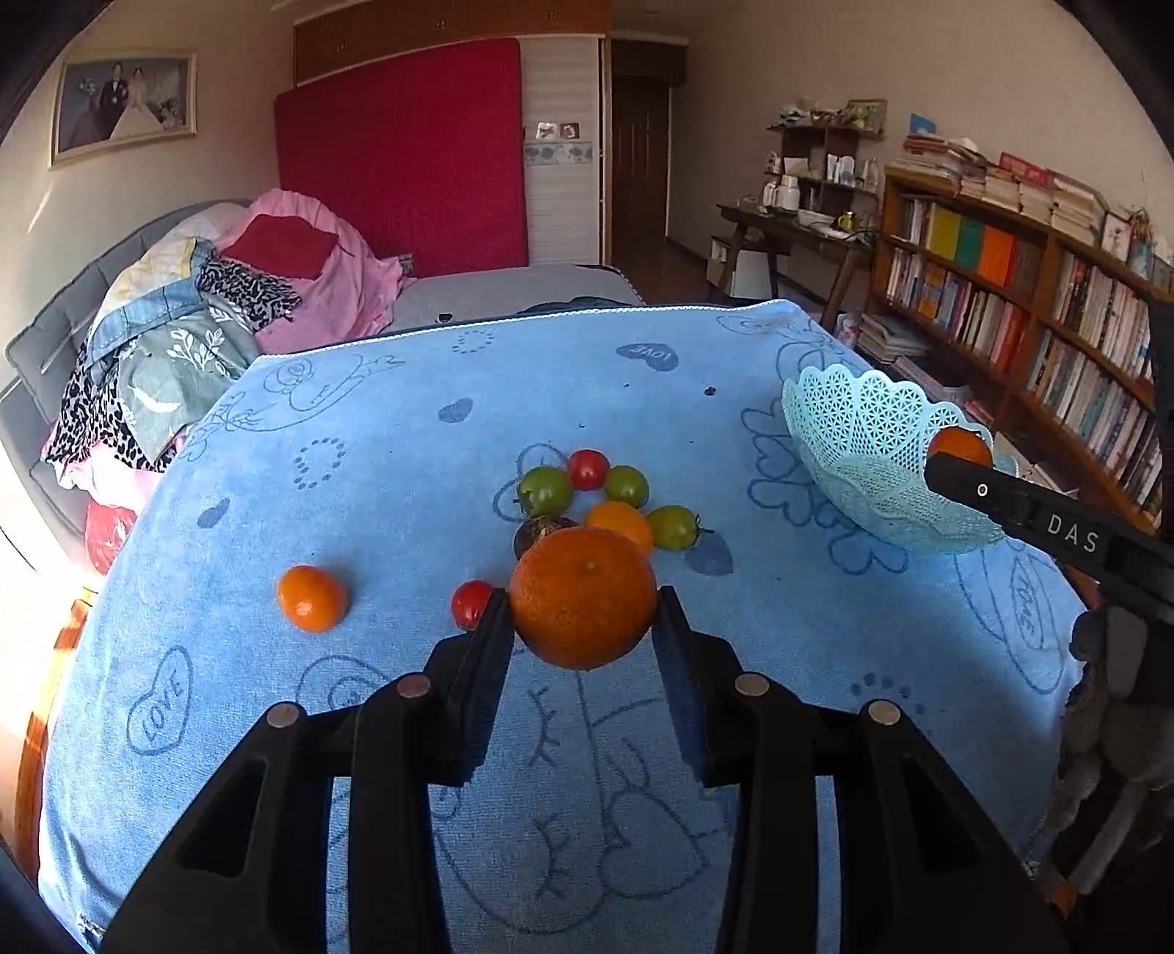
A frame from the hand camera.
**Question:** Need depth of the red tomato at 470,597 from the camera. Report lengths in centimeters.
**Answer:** approximately 21.9 centimeters

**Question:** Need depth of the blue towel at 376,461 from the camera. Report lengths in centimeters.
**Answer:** approximately 33.0 centimeters

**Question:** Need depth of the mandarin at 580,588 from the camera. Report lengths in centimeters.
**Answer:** approximately 10.1 centimeters

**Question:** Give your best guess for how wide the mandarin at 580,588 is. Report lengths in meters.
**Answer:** approximately 0.036 meters

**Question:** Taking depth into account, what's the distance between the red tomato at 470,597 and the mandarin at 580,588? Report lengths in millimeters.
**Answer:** approximately 135 millimeters

